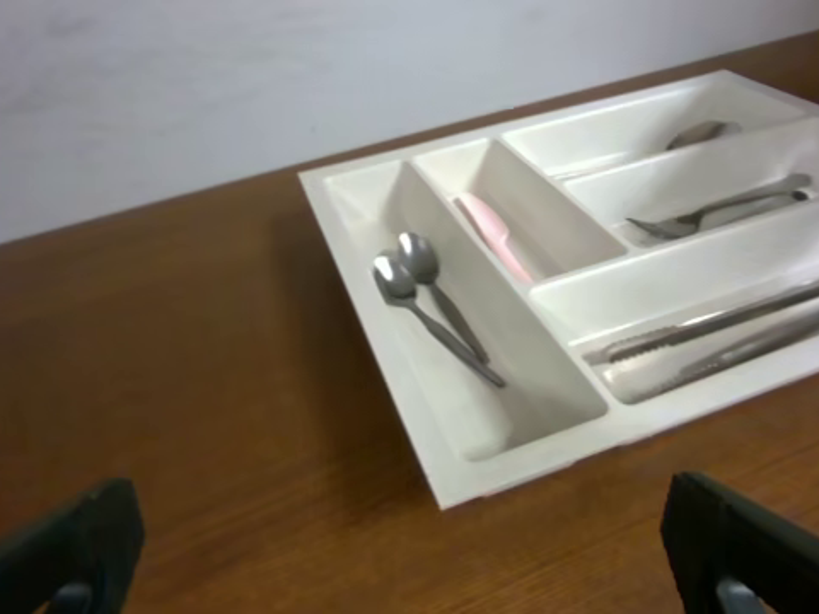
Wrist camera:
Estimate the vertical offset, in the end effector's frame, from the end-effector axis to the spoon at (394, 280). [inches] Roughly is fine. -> down 3
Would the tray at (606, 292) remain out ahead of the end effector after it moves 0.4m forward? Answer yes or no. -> No.
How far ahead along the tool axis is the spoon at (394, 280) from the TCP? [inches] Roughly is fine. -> 12
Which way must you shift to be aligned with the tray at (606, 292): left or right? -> right
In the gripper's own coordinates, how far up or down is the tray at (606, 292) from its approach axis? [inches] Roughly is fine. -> down 3
